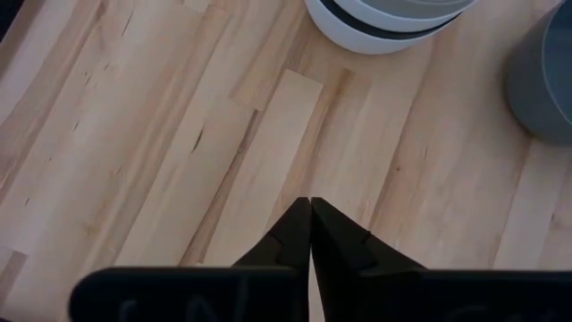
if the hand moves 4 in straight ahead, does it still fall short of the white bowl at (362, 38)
yes
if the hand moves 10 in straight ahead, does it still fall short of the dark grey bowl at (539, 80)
no
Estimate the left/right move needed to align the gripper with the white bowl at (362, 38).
right 5.4 cm
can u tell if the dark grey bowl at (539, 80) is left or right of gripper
right
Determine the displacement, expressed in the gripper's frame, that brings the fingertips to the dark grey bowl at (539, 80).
right 21.5 cm, up 3.8 cm, forward 17.2 cm
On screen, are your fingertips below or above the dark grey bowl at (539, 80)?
below
